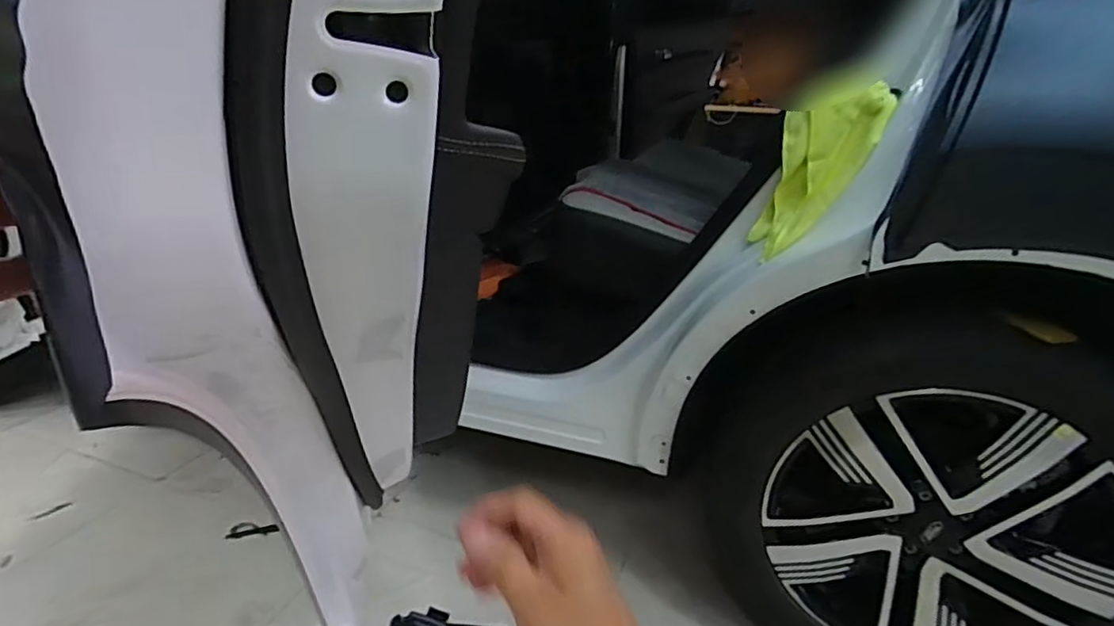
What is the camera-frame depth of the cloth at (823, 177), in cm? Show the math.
Edge pixels: (888, 84), (762, 260)
Actual span across the view ≈ 32.7 cm
Span in pixels = √((888 - 762)² + (260 - 84)²) = 216 px
Focal length ≈ 610 px
Depth = focal length × actual span / span in pixels = 610 × 32.7 / 216 = 92.3 cm
